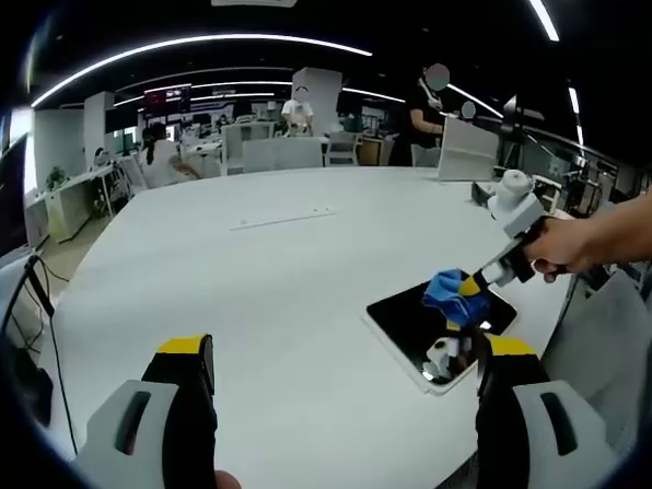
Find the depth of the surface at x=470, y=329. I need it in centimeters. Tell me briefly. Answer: Its depth is about 27.7 centimetres.
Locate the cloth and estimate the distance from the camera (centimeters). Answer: x=456, y=298, 29.3 centimetres
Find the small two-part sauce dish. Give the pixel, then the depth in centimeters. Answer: There isn't a small two-part sauce dish in this view.
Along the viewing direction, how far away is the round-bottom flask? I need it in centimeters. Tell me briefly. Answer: I'd need a view that shows the round-bottom flask, and this one doesn't.
